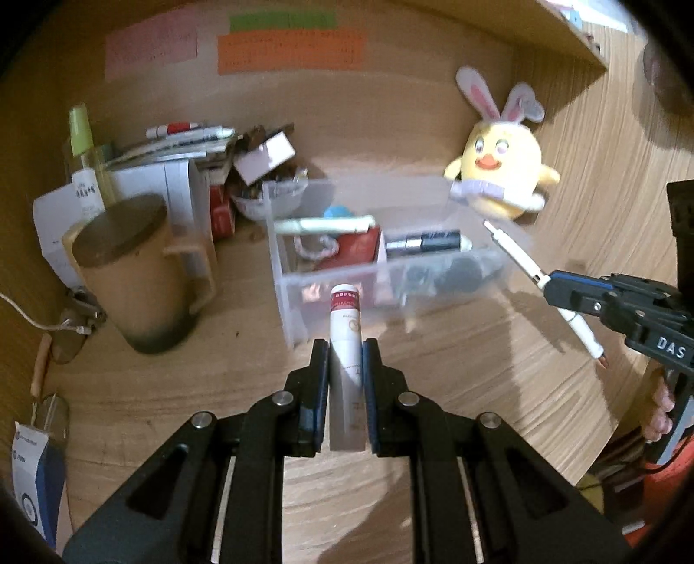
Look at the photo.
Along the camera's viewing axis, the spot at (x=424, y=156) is 435 millimetres out.
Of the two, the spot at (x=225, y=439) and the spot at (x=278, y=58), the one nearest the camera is the spot at (x=225, y=439).
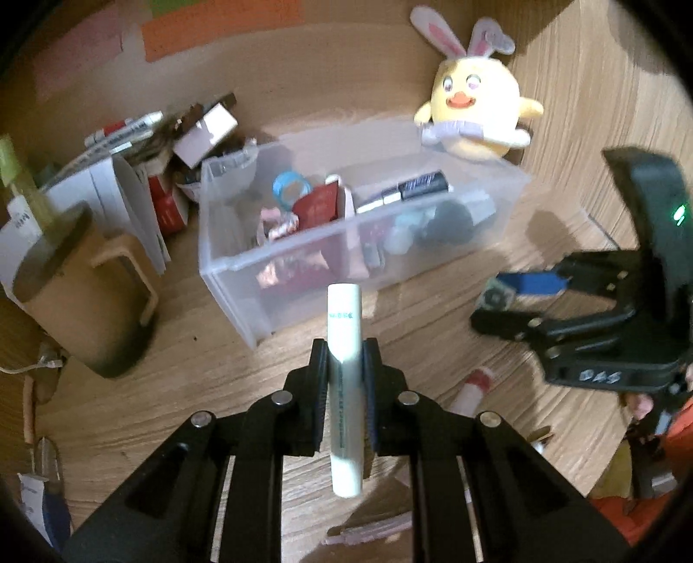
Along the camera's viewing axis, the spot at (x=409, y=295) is 199 millimetres out.
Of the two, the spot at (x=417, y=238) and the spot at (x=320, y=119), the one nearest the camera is the spot at (x=417, y=238).
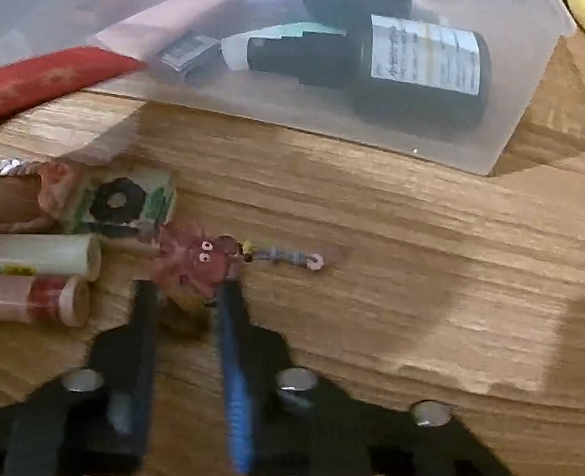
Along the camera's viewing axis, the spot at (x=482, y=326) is 134 millimetres out.
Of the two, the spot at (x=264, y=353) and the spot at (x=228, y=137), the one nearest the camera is the spot at (x=264, y=353).
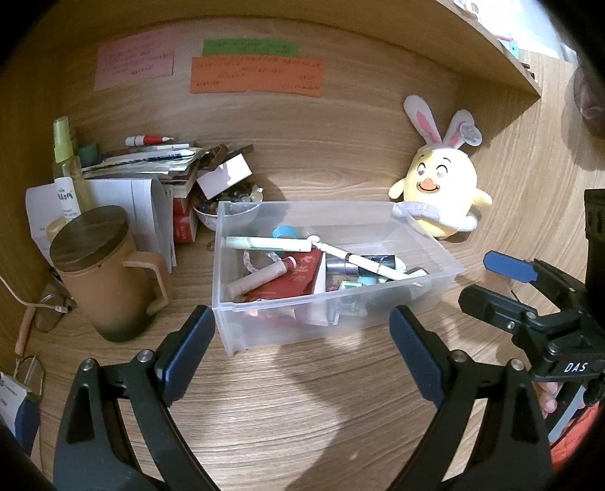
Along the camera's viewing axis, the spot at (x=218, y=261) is 185 millimetres out.
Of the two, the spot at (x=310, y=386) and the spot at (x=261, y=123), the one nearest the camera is the spot at (x=310, y=386).
